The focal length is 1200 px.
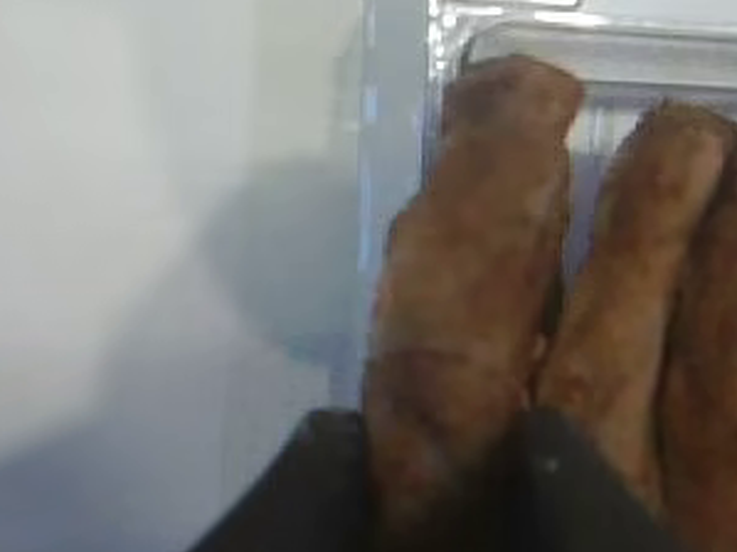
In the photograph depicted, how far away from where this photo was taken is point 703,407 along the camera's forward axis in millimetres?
164

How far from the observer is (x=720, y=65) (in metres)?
0.218

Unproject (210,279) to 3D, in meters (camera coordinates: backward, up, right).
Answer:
(-0.217, -0.001, -0.028)

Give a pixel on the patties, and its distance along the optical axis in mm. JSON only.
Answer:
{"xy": [735, 328], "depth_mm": 163}

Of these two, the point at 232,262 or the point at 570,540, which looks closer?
the point at 570,540

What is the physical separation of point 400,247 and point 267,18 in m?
0.105

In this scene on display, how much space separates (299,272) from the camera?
0.718 feet

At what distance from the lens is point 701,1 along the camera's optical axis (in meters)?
0.176

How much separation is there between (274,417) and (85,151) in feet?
0.191

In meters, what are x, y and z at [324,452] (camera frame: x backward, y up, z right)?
(-0.107, -0.016, -0.004)

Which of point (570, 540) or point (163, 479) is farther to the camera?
point (163, 479)

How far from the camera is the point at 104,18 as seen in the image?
0.684 feet

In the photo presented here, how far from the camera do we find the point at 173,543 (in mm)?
223

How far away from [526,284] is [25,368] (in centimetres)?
12.6

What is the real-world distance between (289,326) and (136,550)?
1.93 inches

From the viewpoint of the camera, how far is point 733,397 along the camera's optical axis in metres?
0.162

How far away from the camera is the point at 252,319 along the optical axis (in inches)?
8.63

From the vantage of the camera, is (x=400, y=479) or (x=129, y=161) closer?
(x=400, y=479)
